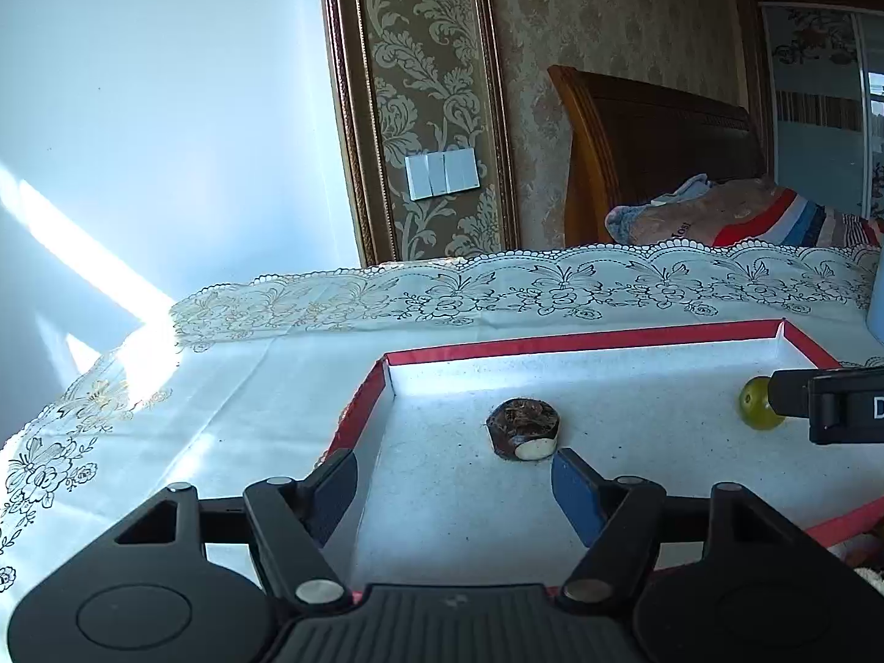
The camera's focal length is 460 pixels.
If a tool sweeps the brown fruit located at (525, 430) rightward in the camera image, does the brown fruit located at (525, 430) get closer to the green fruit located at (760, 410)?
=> yes
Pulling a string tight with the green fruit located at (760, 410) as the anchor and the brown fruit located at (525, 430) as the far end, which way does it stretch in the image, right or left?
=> left
